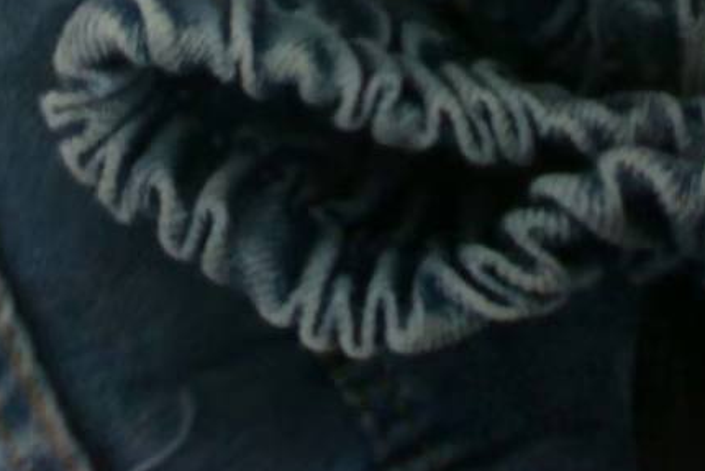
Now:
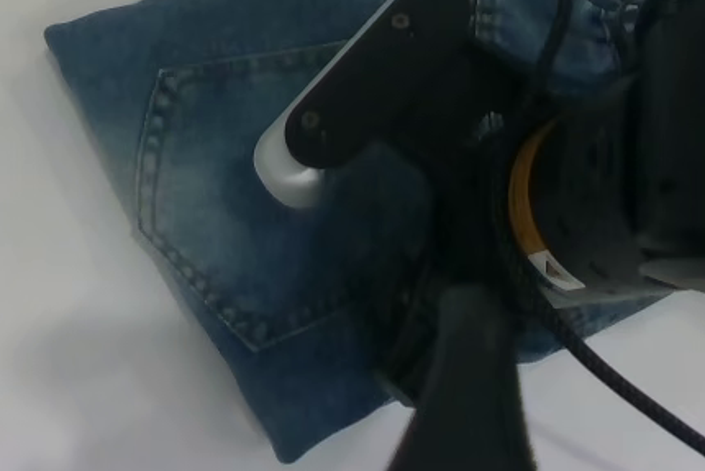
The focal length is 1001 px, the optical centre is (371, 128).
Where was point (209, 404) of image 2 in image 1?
out of view
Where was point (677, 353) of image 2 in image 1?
out of view
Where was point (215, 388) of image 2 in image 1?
out of view
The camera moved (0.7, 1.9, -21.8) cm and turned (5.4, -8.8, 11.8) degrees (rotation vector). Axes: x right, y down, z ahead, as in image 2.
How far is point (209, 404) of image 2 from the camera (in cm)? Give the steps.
In image 1: out of view, so can't triangulate
Depth ≈ 38.7 cm
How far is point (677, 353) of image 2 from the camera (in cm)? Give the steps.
In image 1: out of view, so can't triangulate
Depth ≈ 41.9 cm
